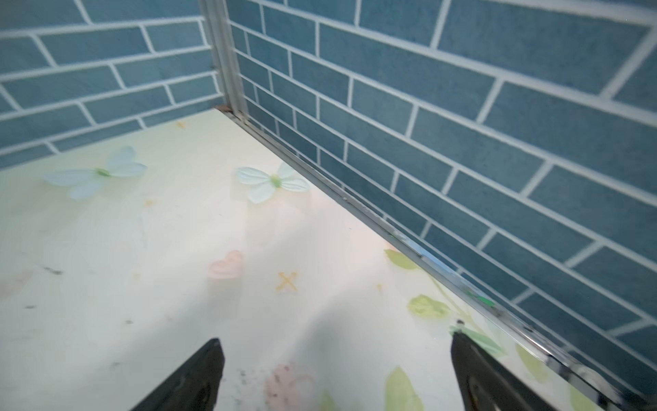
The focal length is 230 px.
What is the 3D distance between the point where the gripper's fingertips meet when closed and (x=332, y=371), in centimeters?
12.0

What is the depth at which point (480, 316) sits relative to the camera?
9.20 inches

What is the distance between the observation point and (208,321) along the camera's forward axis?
0.209 metres

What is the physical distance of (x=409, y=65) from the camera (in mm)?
225

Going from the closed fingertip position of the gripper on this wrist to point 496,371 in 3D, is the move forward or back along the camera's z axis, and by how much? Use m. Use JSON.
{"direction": "back", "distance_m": 0.024}

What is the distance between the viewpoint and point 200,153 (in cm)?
37.4

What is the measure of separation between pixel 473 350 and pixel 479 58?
0.666 feet

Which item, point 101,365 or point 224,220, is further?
point 224,220

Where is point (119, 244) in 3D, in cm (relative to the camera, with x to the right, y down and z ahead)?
(-23.2, 3.5, 25.3)

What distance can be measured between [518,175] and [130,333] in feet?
1.191

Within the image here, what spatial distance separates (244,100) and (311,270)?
39.5 centimetres

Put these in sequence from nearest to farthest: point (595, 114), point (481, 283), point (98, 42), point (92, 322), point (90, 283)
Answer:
1. point (595, 114)
2. point (92, 322)
3. point (90, 283)
4. point (481, 283)
5. point (98, 42)

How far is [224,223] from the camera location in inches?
11.17

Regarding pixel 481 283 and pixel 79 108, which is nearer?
pixel 481 283

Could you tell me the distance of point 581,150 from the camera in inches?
6.63

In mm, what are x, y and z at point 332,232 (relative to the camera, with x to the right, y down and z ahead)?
(3, 25, 288)

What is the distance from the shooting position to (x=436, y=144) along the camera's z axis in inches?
9.62

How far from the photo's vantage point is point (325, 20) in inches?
10.59

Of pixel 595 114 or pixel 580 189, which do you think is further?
pixel 580 189

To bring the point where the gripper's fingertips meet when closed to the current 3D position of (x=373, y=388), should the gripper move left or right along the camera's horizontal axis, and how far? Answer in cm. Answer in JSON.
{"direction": "right", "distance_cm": 3.5}

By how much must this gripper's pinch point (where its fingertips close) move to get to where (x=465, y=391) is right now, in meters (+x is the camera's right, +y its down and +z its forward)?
(0.049, 0.010, -0.012)

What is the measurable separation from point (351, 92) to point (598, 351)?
0.368 meters

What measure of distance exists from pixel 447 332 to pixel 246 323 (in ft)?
0.618

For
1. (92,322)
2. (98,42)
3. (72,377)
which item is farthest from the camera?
(98,42)

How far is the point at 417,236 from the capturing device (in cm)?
32.8

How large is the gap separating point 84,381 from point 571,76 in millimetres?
406

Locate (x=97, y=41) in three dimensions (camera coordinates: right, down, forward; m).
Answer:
(-0.332, -0.225, 0.328)
